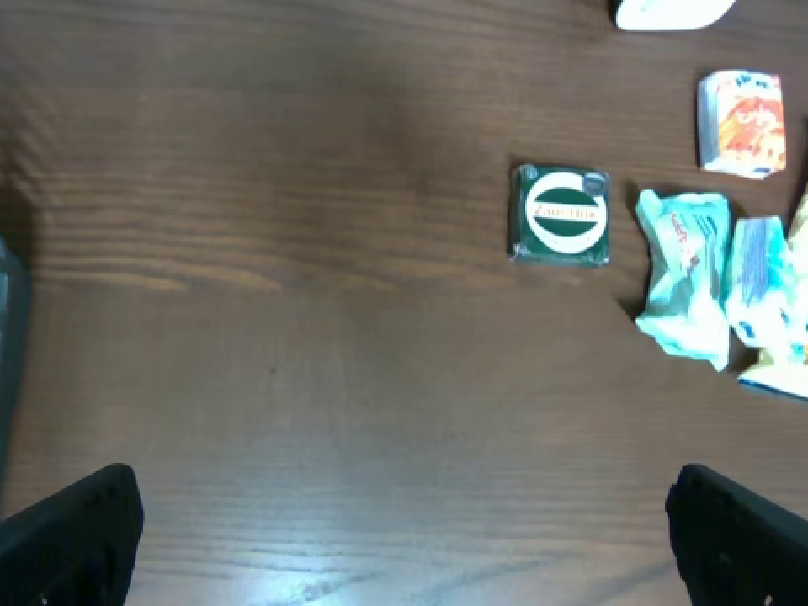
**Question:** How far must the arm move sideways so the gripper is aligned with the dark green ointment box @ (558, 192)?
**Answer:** 10.7 cm to the right.

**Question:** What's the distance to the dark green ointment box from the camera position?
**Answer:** 37.0 cm.

